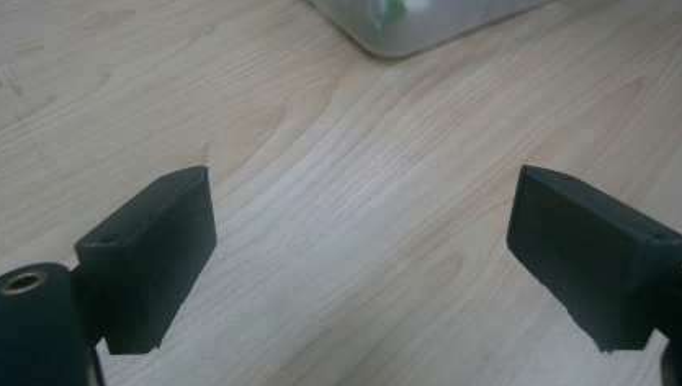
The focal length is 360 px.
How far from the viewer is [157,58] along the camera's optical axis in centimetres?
23.5

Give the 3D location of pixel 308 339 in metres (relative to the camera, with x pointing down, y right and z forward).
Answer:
(0.056, -0.013, 0.135)

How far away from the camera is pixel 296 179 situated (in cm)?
18.0

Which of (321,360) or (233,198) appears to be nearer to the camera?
(321,360)

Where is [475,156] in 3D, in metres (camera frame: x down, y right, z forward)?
(-0.020, 0.073, 0.193)

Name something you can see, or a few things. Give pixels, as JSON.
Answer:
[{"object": "clear bin", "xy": [417, 23]}]

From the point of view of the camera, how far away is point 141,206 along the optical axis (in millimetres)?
74

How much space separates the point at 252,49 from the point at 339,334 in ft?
0.65

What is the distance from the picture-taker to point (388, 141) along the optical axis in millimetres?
197

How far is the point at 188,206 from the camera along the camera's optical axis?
0.08 metres

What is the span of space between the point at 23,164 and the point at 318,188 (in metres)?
0.15

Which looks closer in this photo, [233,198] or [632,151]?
[233,198]

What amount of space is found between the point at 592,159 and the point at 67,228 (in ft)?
0.88

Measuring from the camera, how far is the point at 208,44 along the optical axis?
24.5 cm

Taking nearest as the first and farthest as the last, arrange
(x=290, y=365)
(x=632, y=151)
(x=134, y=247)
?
(x=134, y=247) < (x=290, y=365) < (x=632, y=151)

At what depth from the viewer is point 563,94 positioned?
0.740ft

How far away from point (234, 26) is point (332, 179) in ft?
0.52

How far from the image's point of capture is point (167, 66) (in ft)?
0.76
